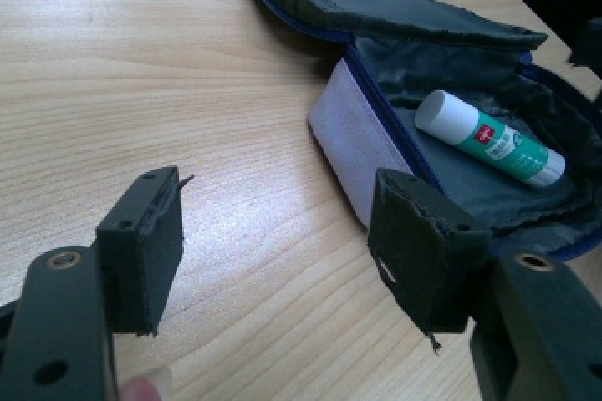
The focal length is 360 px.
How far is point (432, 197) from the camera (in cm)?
8.6
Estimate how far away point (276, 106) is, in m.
0.20
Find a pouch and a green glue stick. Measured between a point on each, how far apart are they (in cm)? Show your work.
Pouch: at (425, 47), depth: about 22.9 cm
Green glue stick: at (447, 119), depth: about 21.2 cm
Gap in the image plane: about 5.0 cm
Depth gap = 22.9 - 21.2 = 1.7 cm
Distance = sqrt(gap in the image plane^2 + depth gap^2) = sqrt(5.0^2 + 1.7^2) = 5.3 cm
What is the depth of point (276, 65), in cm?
21.6
